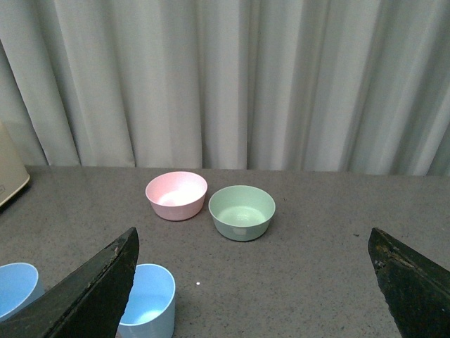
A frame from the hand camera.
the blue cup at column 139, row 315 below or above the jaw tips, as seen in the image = below
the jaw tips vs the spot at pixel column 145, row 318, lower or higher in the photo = higher
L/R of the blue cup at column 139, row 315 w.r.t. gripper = left
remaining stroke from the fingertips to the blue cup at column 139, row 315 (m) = 0.15
